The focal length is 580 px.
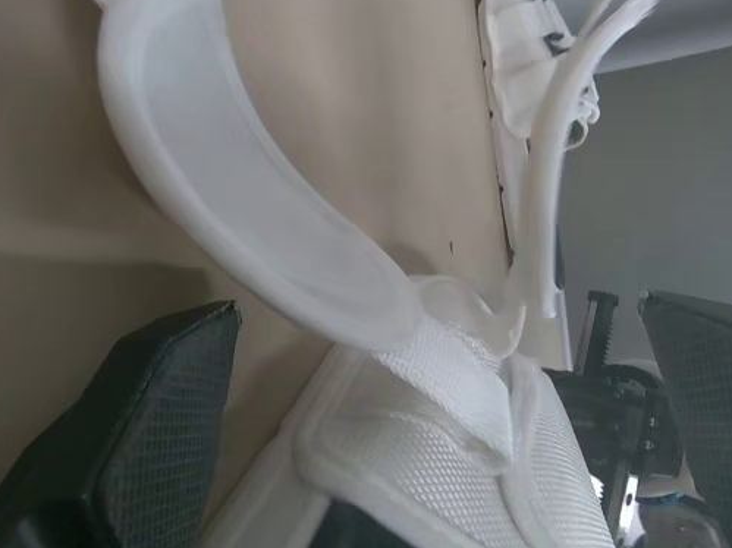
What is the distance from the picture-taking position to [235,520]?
0.302ft

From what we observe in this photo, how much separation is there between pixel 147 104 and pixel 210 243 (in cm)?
1.9

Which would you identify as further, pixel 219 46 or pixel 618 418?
pixel 618 418

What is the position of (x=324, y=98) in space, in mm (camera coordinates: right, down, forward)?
(-11, -47, 159)

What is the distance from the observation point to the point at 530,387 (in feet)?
0.423

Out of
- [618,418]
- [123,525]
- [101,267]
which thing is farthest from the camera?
[618,418]

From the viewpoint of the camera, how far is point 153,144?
7.3 cm

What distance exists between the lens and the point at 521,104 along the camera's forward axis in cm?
38.2

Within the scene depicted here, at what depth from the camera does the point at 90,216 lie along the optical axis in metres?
0.084

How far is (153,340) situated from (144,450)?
1.4 centimetres

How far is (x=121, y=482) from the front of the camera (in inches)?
2.38

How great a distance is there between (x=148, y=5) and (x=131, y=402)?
0.050 m

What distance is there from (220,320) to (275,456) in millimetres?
32

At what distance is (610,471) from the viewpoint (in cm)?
24.4

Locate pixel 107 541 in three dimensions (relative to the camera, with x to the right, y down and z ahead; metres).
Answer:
(-0.026, 0.027, 0.059)

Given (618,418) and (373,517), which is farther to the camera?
(618,418)

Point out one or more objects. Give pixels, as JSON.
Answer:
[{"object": "wide strap", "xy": [258, 221]}]

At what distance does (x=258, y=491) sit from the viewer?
0.094m
